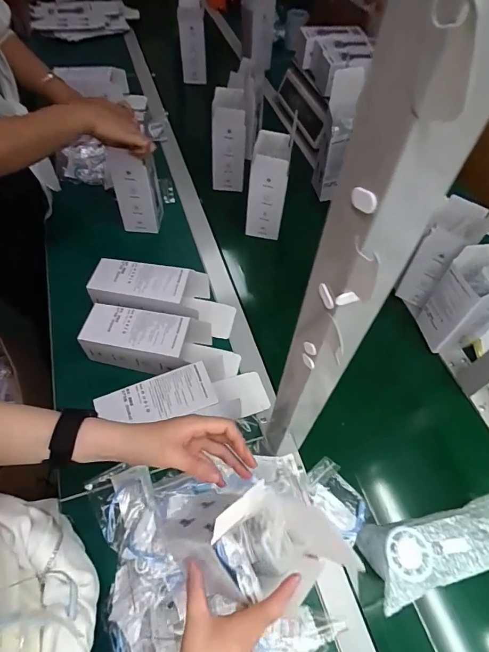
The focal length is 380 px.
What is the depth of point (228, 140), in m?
0.808
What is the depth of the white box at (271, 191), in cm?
76.1
